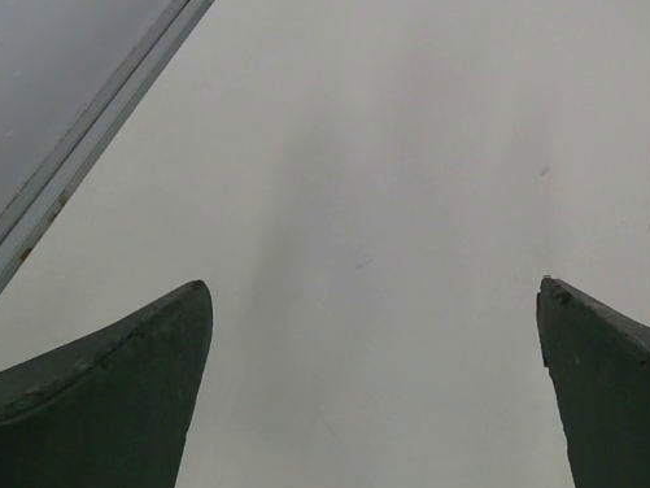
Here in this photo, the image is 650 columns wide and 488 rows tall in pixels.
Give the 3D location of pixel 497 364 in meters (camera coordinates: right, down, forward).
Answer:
(0.077, 0.053, 0.241)

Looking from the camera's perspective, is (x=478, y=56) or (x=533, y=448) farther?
(x=478, y=56)

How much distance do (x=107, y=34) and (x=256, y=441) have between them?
1.021 ft

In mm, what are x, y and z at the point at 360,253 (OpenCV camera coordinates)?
(18, 5, 277)

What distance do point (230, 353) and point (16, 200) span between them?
19.3 cm

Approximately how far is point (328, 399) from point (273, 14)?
27.1 cm

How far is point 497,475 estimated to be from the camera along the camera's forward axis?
0.22 m

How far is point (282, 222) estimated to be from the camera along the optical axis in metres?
0.29

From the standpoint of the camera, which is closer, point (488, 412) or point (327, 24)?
point (488, 412)

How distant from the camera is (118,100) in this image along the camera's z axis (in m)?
0.38

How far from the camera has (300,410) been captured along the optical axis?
237 millimetres

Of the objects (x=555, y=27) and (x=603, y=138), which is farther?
(x=555, y=27)

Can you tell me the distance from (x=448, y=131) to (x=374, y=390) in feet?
0.52

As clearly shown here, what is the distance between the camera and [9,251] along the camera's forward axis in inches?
12.67

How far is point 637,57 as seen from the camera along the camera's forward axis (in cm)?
34.6

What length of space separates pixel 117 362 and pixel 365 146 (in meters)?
0.24

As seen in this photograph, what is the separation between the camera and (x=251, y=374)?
24.7 centimetres

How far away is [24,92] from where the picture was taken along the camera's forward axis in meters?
0.35

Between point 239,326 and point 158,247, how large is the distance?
0.06m

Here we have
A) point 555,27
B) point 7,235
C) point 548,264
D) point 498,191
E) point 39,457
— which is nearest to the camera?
point 39,457

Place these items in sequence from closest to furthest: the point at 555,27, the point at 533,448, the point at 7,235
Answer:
the point at 533,448 → the point at 7,235 → the point at 555,27

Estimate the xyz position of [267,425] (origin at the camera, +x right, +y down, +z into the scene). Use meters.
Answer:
(-0.023, 0.074, 0.235)

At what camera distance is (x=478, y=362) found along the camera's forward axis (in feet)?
0.80
